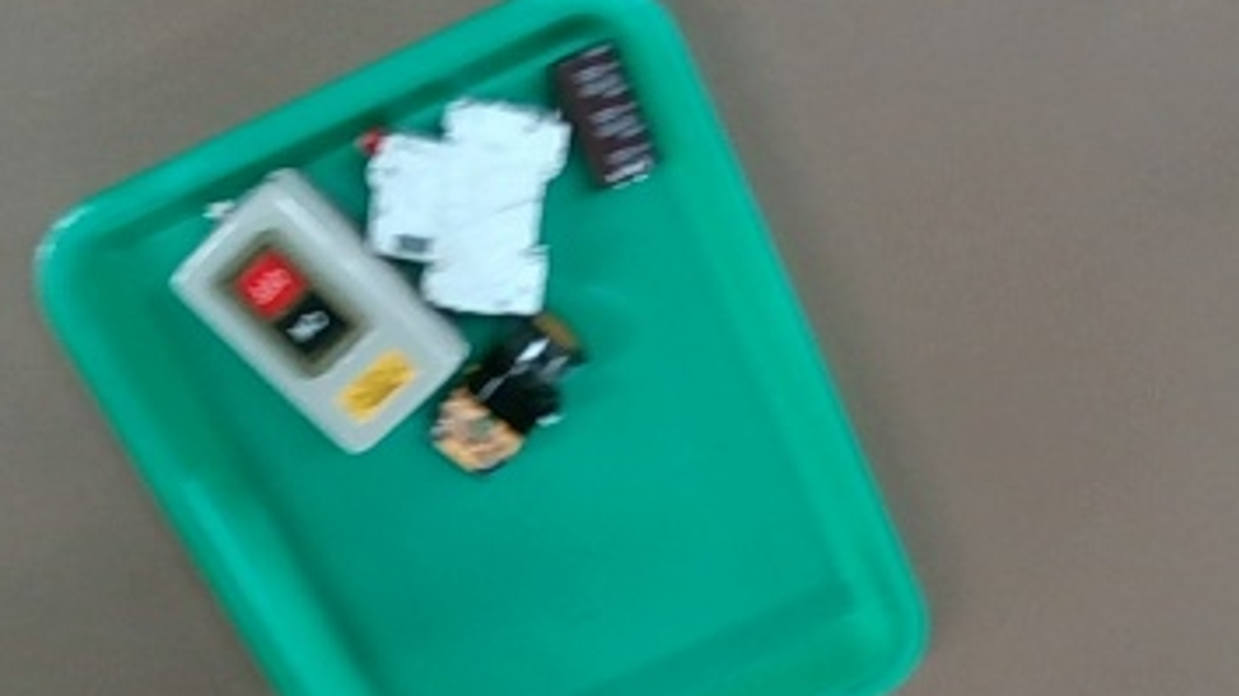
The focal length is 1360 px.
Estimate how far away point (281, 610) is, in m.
0.57
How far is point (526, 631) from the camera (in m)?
0.60
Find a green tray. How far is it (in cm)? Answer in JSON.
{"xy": [694, 680], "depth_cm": 61.6}
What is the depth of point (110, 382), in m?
0.53
